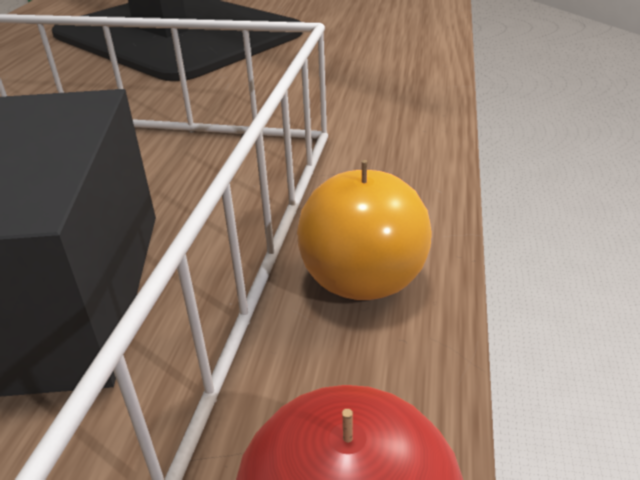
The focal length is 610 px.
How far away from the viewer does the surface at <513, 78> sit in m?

2.225 meters.

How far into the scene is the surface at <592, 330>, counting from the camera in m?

1.206 meters.

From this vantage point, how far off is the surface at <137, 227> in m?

0.308 meters.

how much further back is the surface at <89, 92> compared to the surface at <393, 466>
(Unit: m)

0.149 meters.

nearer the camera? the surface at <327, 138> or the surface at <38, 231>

The surface at <38, 231>.

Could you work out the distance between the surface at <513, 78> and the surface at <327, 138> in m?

1.999 meters.

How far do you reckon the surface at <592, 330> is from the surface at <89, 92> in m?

1.140 meters.

